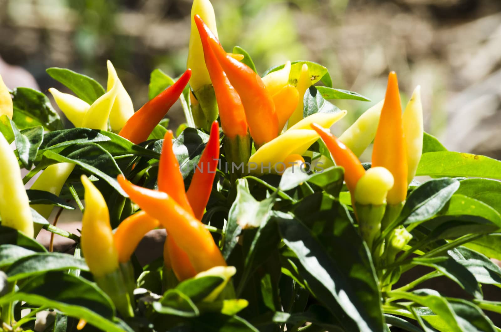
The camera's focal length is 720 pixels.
**Question:** Which of the dark green leaf at (43, 265) and the green leaf at (86, 162) is the camera farther from? Tell me briefly.
**Answer:** It would be the green leaf.

**Question:** What depth does the camera see the pale yellow pepper at (414, 132) at? Tell me briefly.
**Answer:** Around 26.2 cm.

